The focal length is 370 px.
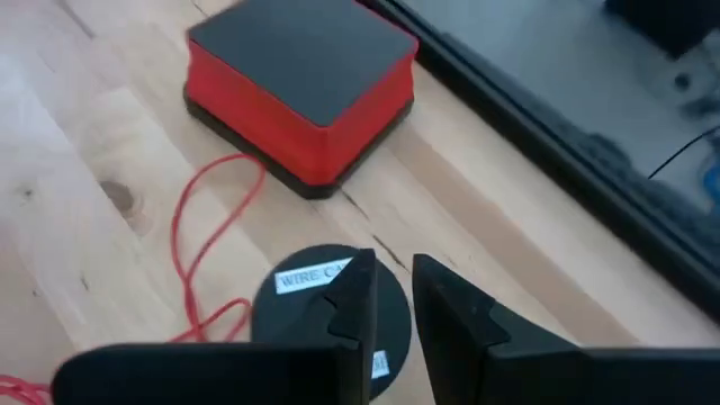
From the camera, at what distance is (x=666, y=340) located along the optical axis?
0.686 feet

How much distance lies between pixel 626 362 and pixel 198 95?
22.5 cm

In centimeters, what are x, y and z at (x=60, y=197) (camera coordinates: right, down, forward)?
(-15.8, -0.3, 18.8)

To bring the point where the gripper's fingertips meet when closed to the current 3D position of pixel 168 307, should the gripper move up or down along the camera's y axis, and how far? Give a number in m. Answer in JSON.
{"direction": "down", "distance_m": 0.031}

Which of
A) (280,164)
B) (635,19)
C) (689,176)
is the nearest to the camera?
(280,164)

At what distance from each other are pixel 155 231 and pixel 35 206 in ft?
0.201

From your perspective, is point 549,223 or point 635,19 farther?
point 635,19

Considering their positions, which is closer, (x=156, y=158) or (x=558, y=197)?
(x=156, y=158)

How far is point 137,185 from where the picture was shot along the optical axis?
7.83 inches

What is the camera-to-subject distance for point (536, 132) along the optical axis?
24.4cm

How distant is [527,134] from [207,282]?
0.219m

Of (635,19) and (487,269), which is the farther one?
(635,19)

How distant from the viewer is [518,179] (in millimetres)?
247

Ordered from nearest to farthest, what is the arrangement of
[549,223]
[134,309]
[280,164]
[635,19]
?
1. [134,309]
2. [280,164]
3. [549,223]
4. [635,19]

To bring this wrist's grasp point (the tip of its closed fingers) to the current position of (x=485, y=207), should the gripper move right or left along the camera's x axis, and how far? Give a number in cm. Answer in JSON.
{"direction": "right", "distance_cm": 6.8}

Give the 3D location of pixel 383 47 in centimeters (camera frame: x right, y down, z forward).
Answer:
(1.2, -8.8, 20.5)

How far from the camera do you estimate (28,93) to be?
0.699 feet

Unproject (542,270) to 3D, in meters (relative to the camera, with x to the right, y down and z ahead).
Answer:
(0.108, 0.040, 0.217)

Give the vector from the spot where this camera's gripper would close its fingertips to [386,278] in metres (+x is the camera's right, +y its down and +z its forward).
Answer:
(0.000, 0.015, 0.054)

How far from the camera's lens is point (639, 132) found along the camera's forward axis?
4.695ft

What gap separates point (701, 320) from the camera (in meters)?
0.219

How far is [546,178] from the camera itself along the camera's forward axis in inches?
9.91

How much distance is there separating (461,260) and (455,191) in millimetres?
46

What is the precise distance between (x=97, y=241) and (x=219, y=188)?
0.064 meters

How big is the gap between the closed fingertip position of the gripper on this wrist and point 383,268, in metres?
0.057

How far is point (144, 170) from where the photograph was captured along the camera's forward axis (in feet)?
0.668

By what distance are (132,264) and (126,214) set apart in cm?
2.9
